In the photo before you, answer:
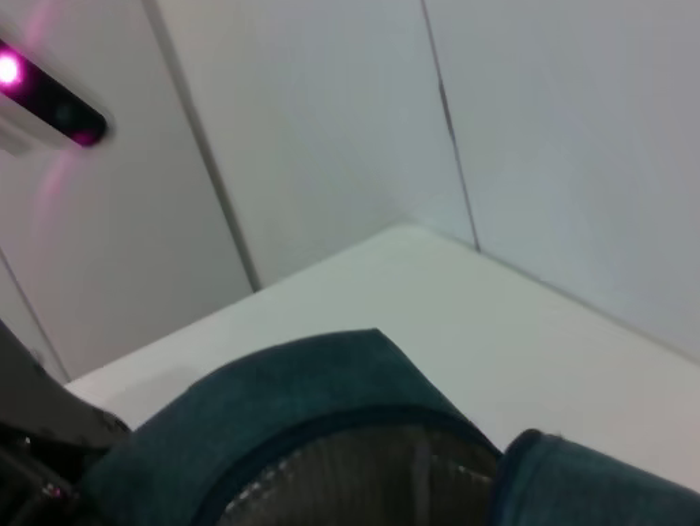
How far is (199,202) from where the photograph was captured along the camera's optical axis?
141.6cm

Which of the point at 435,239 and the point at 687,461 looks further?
the point at 435,239

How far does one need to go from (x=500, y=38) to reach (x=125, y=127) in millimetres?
924

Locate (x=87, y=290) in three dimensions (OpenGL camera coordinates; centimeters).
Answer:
(-44.5, -4.8, -142.4)

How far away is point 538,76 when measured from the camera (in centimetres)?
50.6

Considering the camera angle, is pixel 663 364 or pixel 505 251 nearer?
pixel 663 364

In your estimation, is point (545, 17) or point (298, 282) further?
point (298, 282)

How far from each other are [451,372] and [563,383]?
0.076 m

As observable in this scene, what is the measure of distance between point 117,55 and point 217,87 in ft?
0.874

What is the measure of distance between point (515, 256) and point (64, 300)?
39.58 inches

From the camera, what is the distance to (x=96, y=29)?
49.28 inches

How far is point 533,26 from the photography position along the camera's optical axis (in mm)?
491

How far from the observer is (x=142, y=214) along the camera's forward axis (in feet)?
4.570

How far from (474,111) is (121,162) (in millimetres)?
894

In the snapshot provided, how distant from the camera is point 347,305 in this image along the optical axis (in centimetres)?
66.4

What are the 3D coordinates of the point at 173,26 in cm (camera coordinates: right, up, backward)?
(-24.2, 32.5, -114.9)

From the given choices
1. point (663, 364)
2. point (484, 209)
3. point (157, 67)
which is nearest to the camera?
point (663, 364)

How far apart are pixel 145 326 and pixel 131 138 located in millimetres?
347

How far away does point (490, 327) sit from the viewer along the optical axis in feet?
1.915

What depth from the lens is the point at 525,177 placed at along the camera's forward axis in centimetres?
56.5

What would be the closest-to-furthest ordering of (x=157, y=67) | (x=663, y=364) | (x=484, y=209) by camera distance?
1. (x=663, y=364)
2. (x=484, y=209)
3. (x=157, y=67)

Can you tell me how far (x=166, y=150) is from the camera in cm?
136.1

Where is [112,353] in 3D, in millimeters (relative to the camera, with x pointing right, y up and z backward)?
(-423, -162, -1490)
